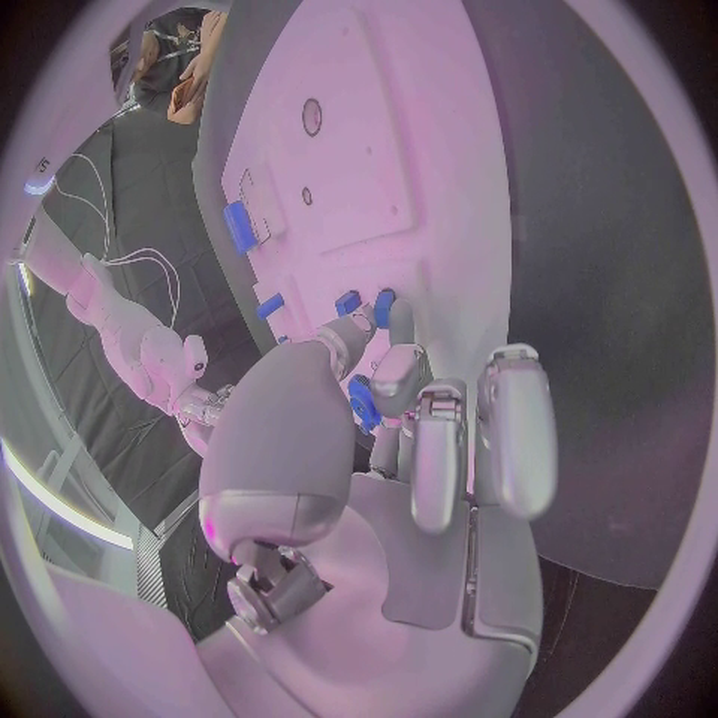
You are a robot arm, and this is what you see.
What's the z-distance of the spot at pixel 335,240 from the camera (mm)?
145 mm
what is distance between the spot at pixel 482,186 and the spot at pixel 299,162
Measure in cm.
13.3 cm
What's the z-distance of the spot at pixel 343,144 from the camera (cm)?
9.8 cm
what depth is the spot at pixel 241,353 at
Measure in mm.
1110 mm
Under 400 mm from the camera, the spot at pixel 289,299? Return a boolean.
true
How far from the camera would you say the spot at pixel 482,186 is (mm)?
70 mm
